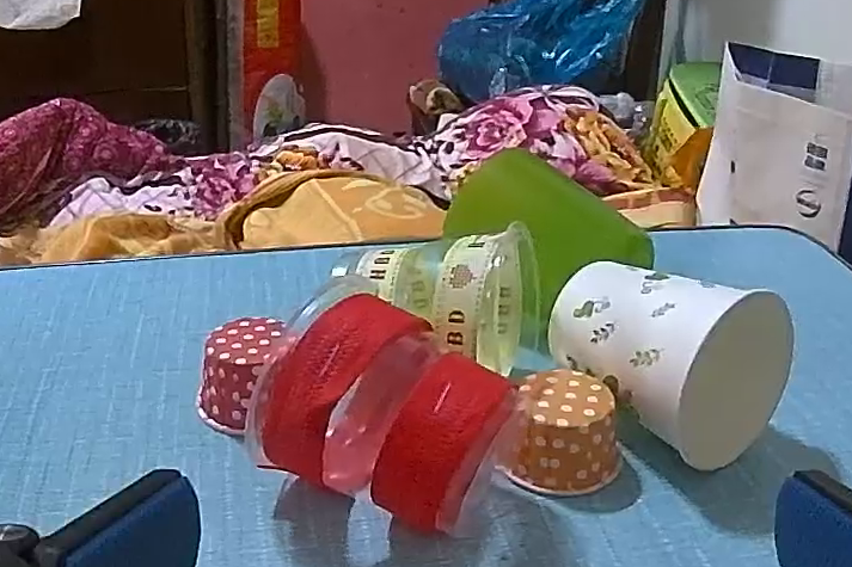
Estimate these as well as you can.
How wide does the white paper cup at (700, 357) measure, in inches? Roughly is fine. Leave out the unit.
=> 2
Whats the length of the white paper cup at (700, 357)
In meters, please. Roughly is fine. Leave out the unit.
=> 0.09
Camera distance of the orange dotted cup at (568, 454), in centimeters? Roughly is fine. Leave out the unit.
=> 30
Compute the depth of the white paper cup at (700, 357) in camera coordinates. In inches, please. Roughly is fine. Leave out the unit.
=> 11
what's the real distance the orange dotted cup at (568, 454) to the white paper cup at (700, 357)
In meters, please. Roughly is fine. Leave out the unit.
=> 0.06
